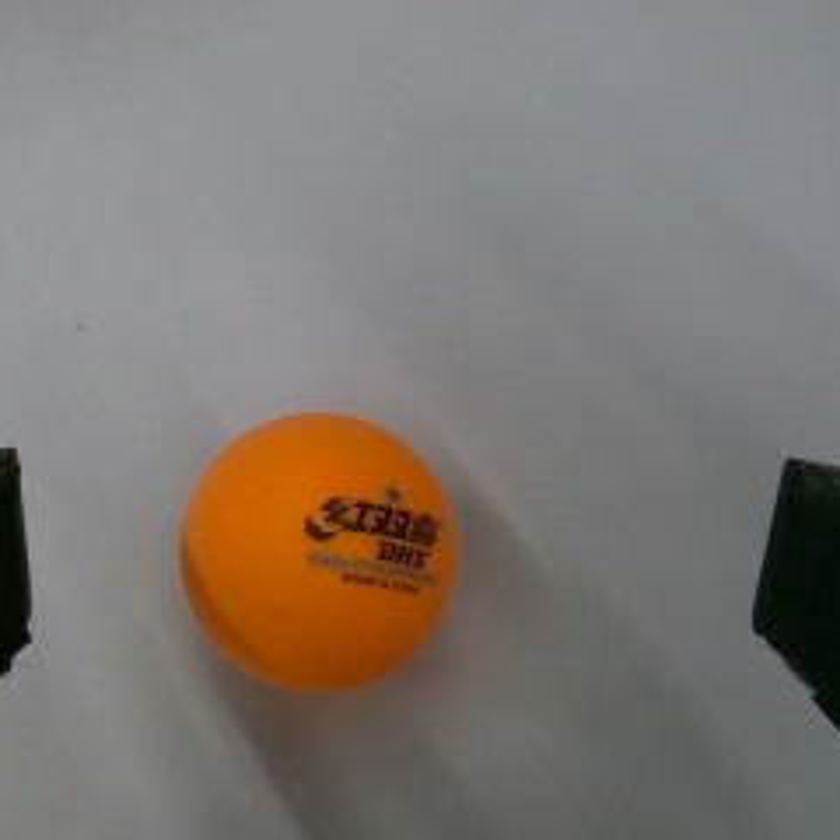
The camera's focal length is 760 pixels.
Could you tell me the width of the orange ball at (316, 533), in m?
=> The breadth of the orange ball at (316, 533) is about 0.038 metres.
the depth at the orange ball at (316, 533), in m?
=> Looking through the camera, the orange ball at (316, 533) is about 0.096 metres away.
